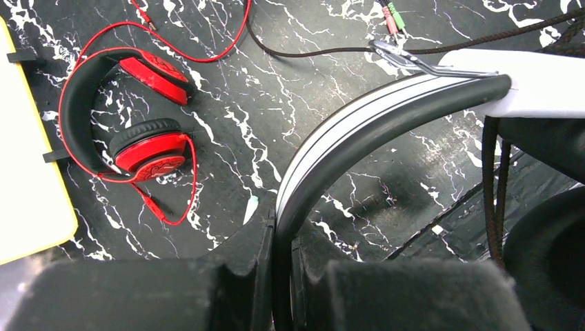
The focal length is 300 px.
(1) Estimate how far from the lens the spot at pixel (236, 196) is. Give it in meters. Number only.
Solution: 0.405
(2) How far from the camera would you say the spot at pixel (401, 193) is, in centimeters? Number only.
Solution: 37.3
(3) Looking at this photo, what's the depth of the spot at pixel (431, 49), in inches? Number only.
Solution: 14.1
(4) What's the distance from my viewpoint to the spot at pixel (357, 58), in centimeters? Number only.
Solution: 37.4
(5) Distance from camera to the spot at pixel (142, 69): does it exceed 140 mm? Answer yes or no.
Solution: yes
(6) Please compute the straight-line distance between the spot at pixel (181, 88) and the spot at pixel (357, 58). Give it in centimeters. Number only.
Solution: 22.3
